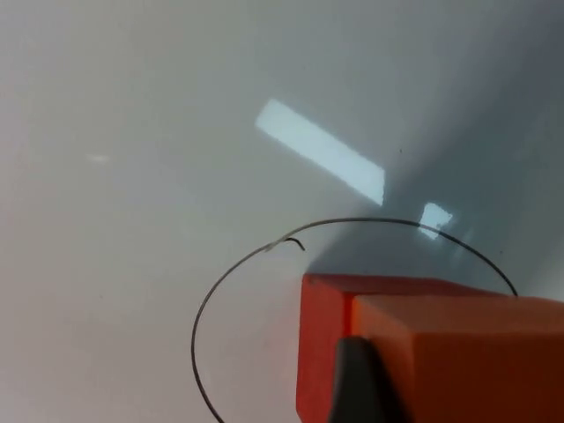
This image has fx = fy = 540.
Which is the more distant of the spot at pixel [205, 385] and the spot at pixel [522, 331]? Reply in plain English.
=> For the spot at pixel [205, 385] versus the spot at pixel [522, 331], the deeper object is the spot at pixel [205, 385].
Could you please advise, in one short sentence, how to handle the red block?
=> Grip it gently by two opposite sides and lift it straight up.
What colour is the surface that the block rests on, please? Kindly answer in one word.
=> White
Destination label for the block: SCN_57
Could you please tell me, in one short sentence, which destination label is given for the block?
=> The destination label for the block is SCN_57.
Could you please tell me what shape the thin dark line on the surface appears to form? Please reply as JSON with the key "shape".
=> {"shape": "circle"}
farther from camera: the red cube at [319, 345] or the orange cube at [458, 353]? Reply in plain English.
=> Checking the red cube at [319, 345] against the orange cube at [458, 353], the farther from the camera turns out to be the red cube.
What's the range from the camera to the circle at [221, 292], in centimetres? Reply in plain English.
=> The circle at [221, 292] sits 18.6 centimeters from the camera.
